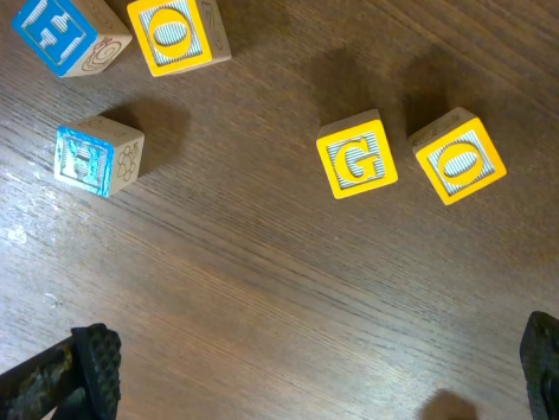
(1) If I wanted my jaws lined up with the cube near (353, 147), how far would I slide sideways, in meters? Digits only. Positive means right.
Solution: 0.021
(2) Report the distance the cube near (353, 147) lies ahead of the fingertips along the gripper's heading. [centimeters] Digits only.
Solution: 9.5
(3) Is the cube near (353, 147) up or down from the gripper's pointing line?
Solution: up
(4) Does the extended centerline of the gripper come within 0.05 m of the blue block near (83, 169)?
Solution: no
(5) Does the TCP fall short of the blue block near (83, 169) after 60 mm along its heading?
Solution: yes
